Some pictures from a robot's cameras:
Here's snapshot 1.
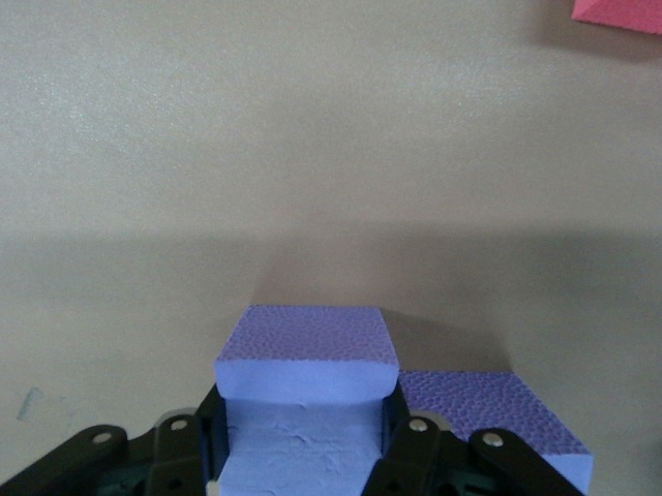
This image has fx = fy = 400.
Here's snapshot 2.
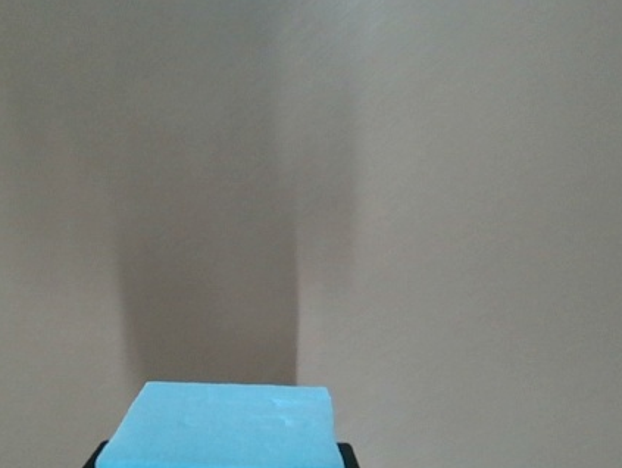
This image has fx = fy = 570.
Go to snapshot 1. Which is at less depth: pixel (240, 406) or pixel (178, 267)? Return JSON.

{"result": "pixel (240, 406)"}

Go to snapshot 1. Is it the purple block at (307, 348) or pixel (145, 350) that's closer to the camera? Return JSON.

{"result": "purple block at (307, 348)"}

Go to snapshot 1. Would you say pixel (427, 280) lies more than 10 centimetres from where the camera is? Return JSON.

{"result": true}

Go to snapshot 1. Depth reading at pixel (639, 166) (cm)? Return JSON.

{"result_cm": 17.4}

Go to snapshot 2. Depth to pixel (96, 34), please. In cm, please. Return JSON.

{"result_cm": 22.2}

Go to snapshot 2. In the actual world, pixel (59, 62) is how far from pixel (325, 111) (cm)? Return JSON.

{"result_cm": 10.7}

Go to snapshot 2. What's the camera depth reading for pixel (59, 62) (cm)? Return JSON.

{"result_cm": 22.1}

